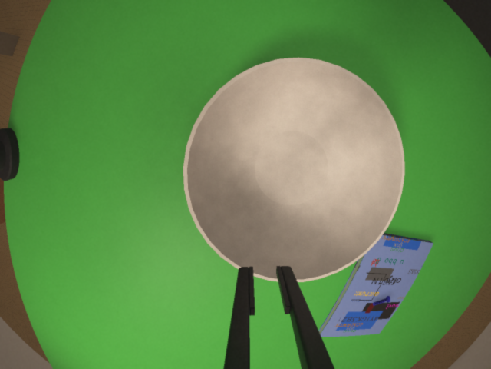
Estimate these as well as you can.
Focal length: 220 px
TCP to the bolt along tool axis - 0.08 m
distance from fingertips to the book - 0.21 m
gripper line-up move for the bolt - 0.18 m right, then 0.13 m down
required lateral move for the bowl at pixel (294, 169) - Right
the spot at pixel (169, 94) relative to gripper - 0.09 m left, then 0.13 m up, then 0.09 m forward
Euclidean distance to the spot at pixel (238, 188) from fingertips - 0.09 m
